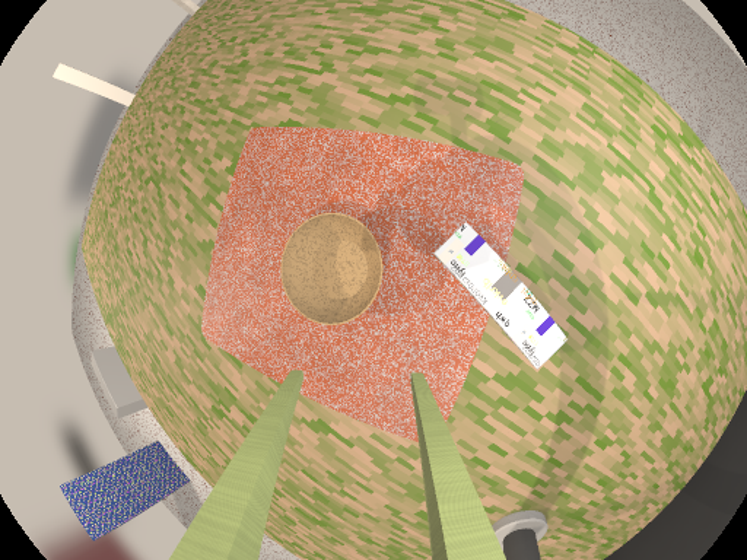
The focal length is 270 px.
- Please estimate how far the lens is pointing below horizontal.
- 75 deg
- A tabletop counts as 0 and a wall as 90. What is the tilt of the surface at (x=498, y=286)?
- 0 deg
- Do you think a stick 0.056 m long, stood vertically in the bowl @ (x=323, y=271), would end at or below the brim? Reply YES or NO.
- NO
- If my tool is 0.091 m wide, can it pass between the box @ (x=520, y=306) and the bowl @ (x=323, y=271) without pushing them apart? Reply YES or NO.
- NO
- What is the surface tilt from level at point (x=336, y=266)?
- 0 deg
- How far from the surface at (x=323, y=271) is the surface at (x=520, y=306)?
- 0.207 m
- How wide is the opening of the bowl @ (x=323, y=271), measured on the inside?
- 0.110 m
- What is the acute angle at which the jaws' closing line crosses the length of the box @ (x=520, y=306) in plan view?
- 46 deg
